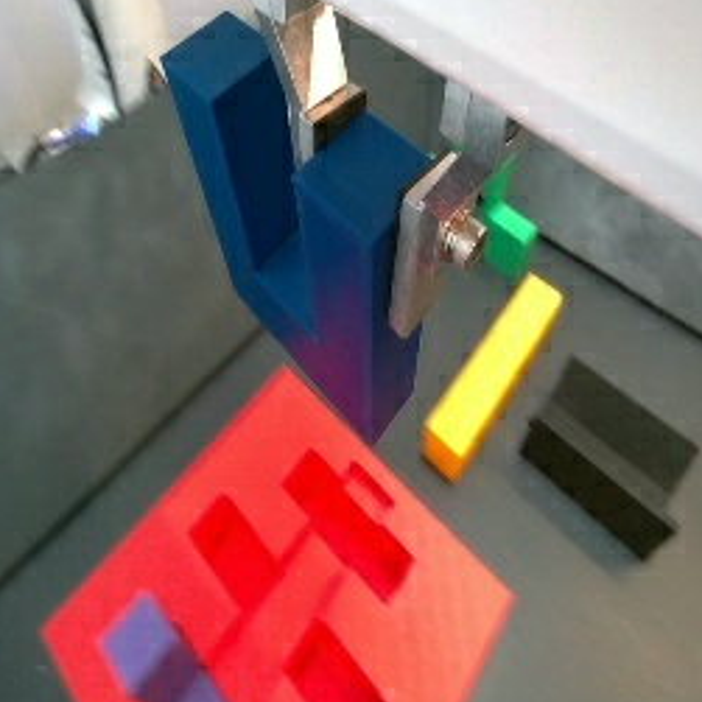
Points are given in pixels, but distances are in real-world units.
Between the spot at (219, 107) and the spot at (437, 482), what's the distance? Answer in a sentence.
As the crow flies, the spot at (219, 107) to the spot at (437, 482) is 0.323 m.
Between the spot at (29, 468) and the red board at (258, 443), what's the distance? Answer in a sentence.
As the crow flies, the spot at (29, 468) to the red board at (258, 443) is 0.199 m.
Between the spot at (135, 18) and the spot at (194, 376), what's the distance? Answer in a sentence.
As the crow flies, the spot at (135, 18) to the spot at (194, 376) is 0.308 m.
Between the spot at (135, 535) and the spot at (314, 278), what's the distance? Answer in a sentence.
As the crow flies, the spot at (135, 535) to the spot at (314, 278) is 0.258 m.
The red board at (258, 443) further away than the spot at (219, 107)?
Yes
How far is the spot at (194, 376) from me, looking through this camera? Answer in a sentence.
The estimated depth of the spot at (194, 376) from the camera is 0.447 m.
